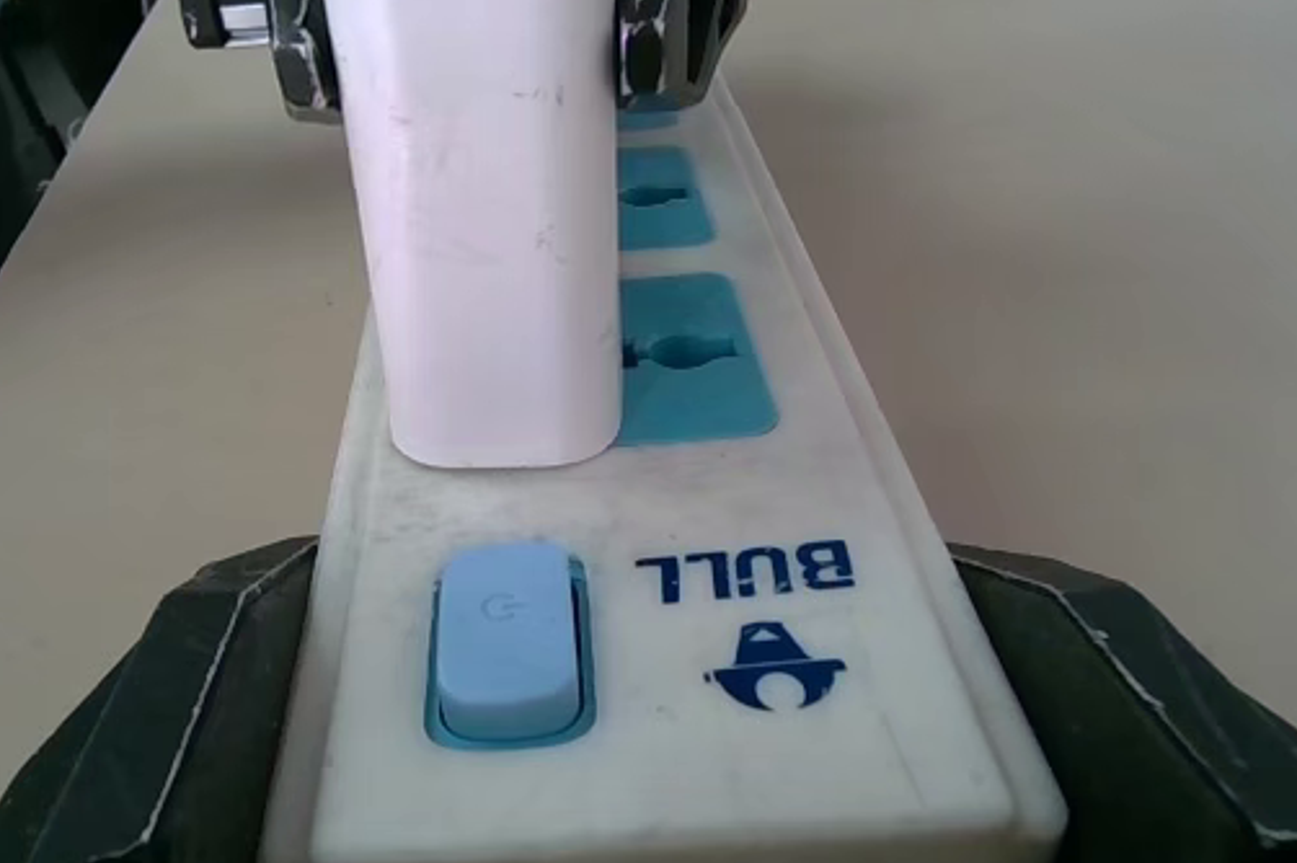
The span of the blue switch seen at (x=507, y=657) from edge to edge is 11 mm.
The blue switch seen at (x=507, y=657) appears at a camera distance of 76 mm.
